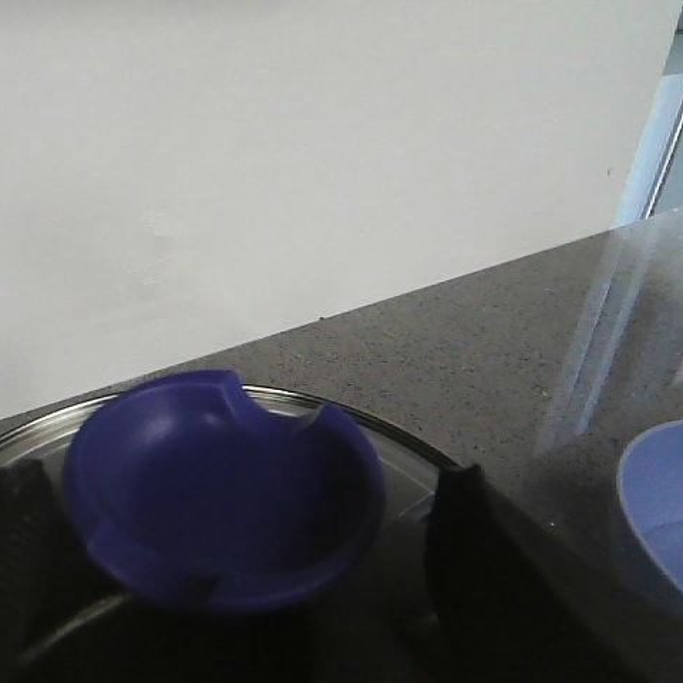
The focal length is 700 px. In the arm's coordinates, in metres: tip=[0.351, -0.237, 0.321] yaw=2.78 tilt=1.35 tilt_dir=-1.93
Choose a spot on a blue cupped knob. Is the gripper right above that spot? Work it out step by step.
Blue cupped knob: pixel (225, 490)
Going straight down, the gripper lands at: (240, 565)
Error right in the picture ≈ -0.004 m
Error up in the picture ≈ 0.018 m
Picture right, in the arm's axes = (cos(yaw), sin(yaw)) = (cos(2.78), sin(2.78)) = (-0.935, 0.354)
Picture up, in the arm's axes = (-sin(yaw), cos(yaw)) = (-0.354, -0.935)
Move = error right × picture right + error up × picture up = -0.004 × (-0.935, 0.354) + 0.018 × (-0.354, -0.935) = (-0.003, -0.018) m
Target = tip + move = (0.351, -0.237) + (-0.003, -0.018) = (0.348, -0.255) m
Length of the move = √((-0.003)² + (-0.018)²) = 0.018 m
Lined up (within 0.02 m)? 0.018 < 0.02, so yes
